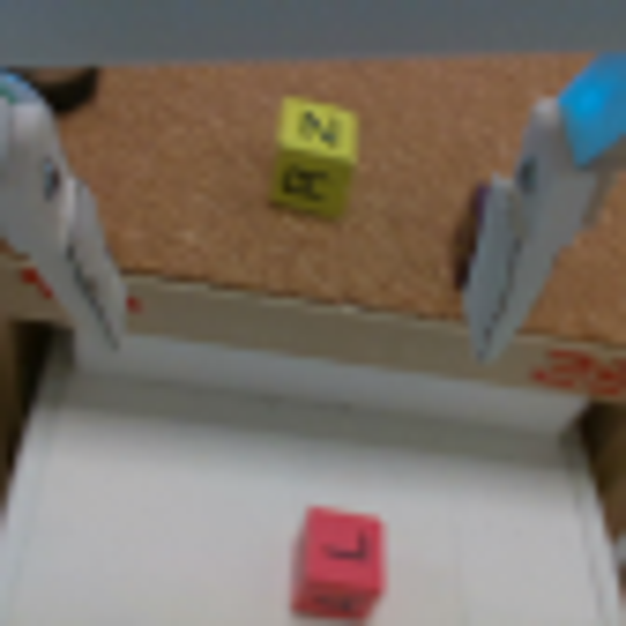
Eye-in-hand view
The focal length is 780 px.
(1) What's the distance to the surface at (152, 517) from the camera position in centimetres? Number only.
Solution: 37
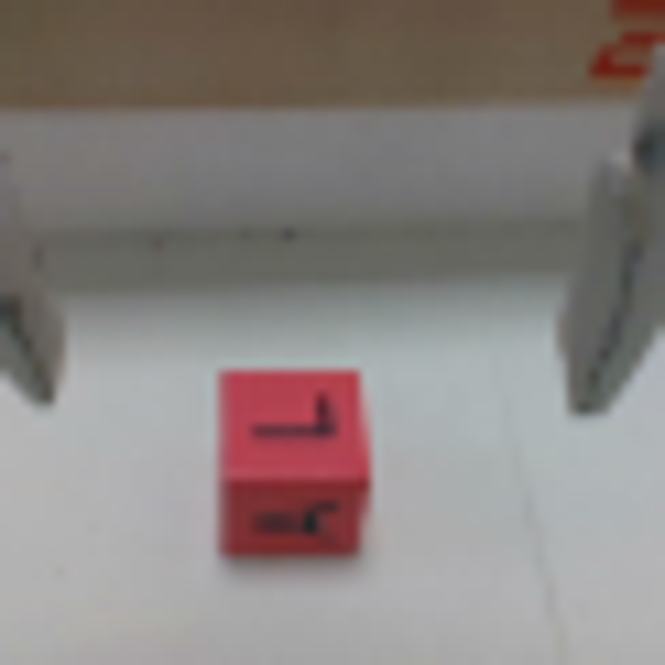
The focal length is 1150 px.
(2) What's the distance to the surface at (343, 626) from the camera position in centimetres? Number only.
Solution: 28
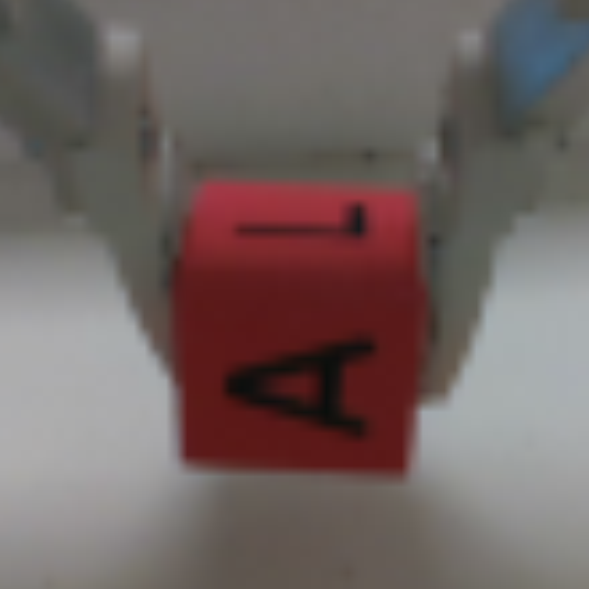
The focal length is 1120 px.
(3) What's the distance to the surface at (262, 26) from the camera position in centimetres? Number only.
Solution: 26
